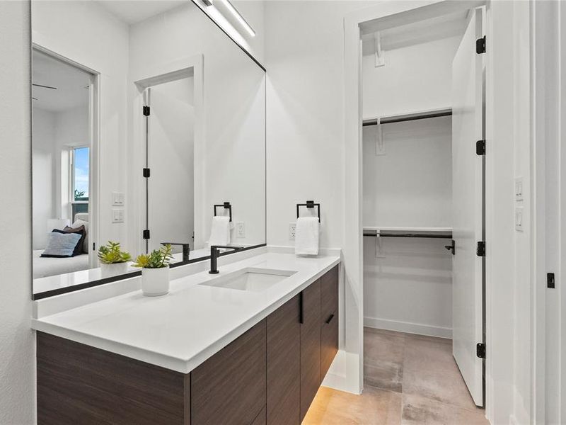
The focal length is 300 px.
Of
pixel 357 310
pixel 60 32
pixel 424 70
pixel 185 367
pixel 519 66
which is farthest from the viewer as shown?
pixel 424 70

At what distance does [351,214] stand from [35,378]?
1640mm

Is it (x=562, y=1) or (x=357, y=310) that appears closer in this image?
(x=562, y=1)

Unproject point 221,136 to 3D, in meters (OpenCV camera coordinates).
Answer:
(-0.39, -0.47, 1.88)

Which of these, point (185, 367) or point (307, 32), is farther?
point (307, 32)

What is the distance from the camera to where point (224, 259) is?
5.69ft

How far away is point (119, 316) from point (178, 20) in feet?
4.36

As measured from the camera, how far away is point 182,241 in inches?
58.9

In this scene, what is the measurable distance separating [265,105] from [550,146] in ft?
5.32

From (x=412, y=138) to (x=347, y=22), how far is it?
1.27 meters

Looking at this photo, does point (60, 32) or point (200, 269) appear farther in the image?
point (200, 269)

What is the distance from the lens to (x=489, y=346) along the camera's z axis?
5.62ft

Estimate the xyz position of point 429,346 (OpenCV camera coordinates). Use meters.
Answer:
(1.22, 1.11, 2.58)

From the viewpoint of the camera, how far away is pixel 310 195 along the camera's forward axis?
6.75 feet

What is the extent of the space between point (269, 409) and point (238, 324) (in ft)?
1.33

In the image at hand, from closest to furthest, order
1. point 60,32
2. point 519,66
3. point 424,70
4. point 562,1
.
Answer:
point 60,32 < point 562,1 < point 519,66 < point 424,70

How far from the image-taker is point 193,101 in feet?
5.24

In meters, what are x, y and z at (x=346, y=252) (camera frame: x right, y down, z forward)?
(0.40, 0.26, 1.96)

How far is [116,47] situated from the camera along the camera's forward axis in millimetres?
1127

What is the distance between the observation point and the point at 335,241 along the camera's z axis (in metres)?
1.99

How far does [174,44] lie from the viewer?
1397 mm

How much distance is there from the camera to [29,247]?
866mm

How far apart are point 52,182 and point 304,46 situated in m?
1.77
